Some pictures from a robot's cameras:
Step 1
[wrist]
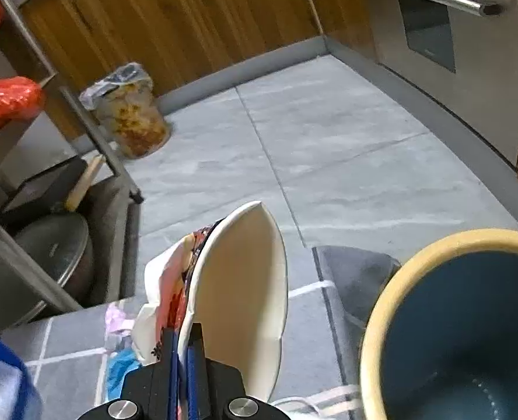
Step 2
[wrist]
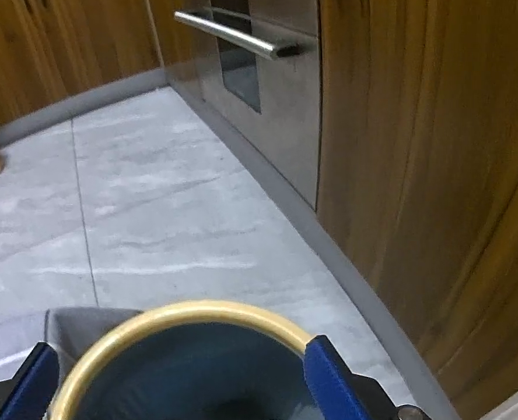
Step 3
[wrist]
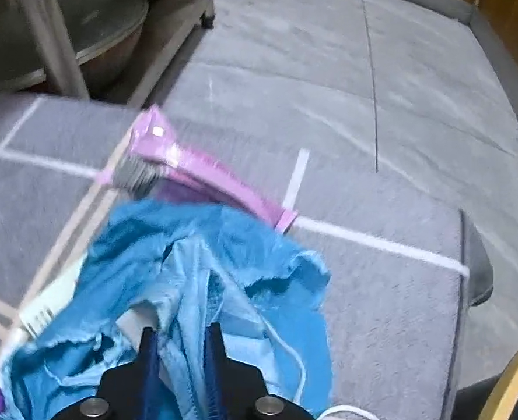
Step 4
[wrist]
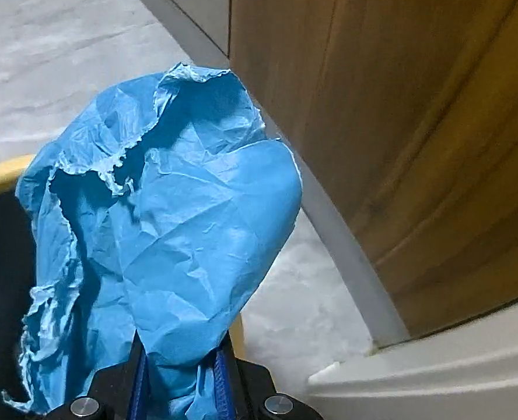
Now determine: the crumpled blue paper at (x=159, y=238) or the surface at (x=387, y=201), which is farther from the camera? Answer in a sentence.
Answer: The surface at (x=387, y=201) is farther.
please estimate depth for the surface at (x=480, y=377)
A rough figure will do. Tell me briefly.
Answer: About 5 inches.
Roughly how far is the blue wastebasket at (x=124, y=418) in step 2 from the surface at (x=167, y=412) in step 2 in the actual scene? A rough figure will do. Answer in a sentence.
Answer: It's about 3 inches.
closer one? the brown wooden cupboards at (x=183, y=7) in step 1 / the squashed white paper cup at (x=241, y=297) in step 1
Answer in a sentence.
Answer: The squashed white paper cup is nearer the lens.
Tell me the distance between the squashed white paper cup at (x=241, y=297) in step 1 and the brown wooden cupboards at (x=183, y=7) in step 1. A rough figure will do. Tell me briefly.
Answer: About 54 inches, straight-line.
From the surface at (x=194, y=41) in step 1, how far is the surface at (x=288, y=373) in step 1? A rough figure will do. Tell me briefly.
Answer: Around 52 inches.
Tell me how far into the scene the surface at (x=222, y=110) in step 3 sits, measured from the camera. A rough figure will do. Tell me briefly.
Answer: 25 inches.
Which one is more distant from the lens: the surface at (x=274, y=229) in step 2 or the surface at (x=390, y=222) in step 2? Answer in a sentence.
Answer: The surface at (x=274, y=229) in step 2 lies farther out.
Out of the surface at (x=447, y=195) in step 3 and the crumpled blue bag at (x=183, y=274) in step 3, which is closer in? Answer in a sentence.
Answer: The crumpled blue bag at (x=183, y=274) in step 3 is closer.
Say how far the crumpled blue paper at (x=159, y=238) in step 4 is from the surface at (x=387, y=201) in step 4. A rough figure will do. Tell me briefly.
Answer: Around 11 inches, point to point.
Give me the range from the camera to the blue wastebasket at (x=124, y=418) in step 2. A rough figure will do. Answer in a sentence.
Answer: I'd estimate 13 inches.
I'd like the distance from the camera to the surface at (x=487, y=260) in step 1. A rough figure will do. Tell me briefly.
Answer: Estimated at 12 inches.
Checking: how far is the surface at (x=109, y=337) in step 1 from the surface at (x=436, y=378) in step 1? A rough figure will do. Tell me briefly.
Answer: Close to 17 inches.
